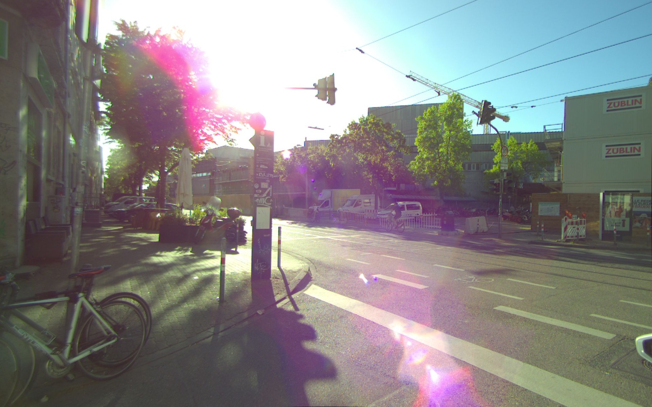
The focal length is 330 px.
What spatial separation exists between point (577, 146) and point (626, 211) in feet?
16.5

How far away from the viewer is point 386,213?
84.6ft

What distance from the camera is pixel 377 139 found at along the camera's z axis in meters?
31.1

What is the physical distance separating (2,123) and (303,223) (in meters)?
20.4

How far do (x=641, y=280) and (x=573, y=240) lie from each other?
9303 mm

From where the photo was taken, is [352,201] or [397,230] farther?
[352,201]

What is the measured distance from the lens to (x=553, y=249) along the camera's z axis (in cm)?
1265

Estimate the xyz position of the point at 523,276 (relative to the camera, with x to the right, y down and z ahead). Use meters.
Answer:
(4.23, 1.48, 7.24)

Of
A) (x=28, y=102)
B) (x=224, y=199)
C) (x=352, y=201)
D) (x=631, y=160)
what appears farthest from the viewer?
(x=224, y=199)

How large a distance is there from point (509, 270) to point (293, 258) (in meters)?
5.53

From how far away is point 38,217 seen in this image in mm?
7831

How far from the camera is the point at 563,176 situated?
22.7 metres

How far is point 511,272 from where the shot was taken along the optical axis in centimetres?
769

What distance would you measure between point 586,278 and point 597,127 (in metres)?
19.6

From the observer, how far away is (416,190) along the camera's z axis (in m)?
59.8

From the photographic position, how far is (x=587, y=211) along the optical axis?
2077 centimetres

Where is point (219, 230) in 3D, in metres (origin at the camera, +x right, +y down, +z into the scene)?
(-4.05, 0.86, 12.42)

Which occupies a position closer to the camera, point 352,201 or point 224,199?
point 352,201

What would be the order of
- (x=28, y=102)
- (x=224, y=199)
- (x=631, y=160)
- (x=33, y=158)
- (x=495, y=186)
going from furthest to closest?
(x=224, y=199) → (x=631, y=160) → (x=495, y=186) → (x=33, y=158) → (x=28, y=102)

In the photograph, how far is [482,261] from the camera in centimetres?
933

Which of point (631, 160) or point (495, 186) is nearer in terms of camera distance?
point (495, 186)

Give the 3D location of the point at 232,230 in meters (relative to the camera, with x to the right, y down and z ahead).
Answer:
(-3.69, 0.91, 12.90)

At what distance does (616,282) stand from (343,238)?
9334mm
